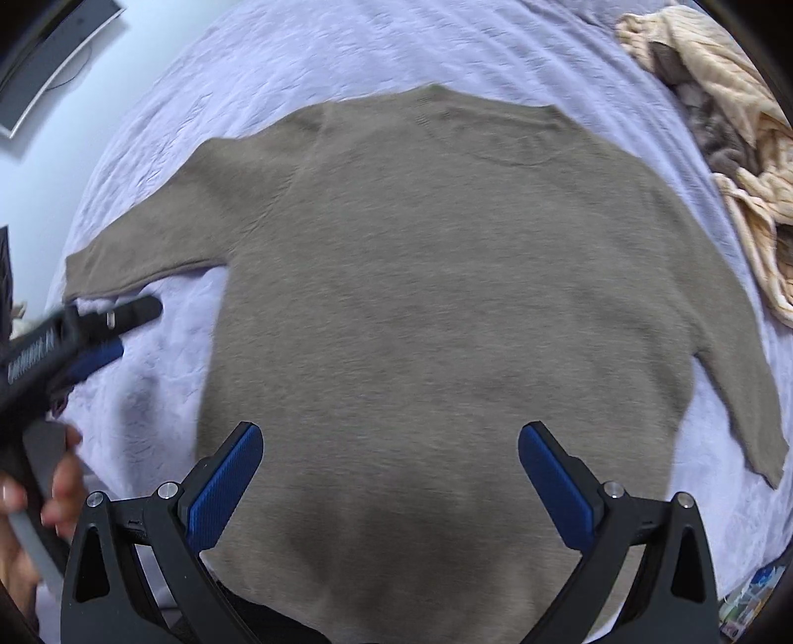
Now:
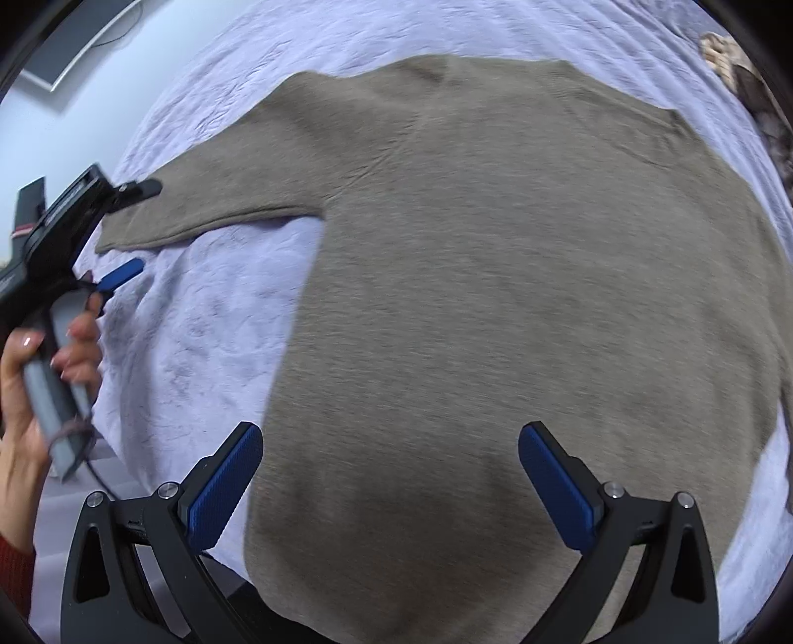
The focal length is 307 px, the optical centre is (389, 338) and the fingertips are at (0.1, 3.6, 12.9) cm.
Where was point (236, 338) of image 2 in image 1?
[176, 366]
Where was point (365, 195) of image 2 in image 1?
[255, 245]
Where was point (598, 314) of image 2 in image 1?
[444, 315]
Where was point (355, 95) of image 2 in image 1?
[249, 157]
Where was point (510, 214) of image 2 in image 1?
[363, 244]
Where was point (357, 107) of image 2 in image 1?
[250, 169]
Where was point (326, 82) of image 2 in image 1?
[228, 147]
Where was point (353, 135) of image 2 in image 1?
[247, 194]
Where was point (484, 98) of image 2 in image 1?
[352, 141]
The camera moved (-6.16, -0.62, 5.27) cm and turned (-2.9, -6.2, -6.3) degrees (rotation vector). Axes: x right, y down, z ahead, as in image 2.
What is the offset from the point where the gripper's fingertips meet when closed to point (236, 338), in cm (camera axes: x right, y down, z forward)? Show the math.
Match in image 1: (176, 366)
Lens distortion: too large to triangulate
Estimated depth ≈ 20.1 cm
Right of the camera ≈ -11.0 cm
Down from the camera ≈ 0.0 cm
From the fingertips = (right, down, depth) − fingertips = (-11.0, 0.0, 20.1) − (0.1, 3.6, 12.9) = (-11.1, -3.6, 7.2) cm
Is that point where the fingertips would close? no
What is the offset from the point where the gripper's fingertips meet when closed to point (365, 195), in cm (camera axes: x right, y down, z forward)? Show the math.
Match in image 1: (255, 245)
Lens distortion: too large to triangulate
Estimated depth ≈ 18.8 cm
Right of the camera ≈ -1.6 cm
Down from the camera ≈ -9.5 cm
From the fingertips = (right, down, depth) − fingertips = (-1.6, -9.5, 18.8) − (0.1, 3.6, 12.9) = (-1.7, -13.1, 5.9) cm
Is that point where the fingertips would close? no
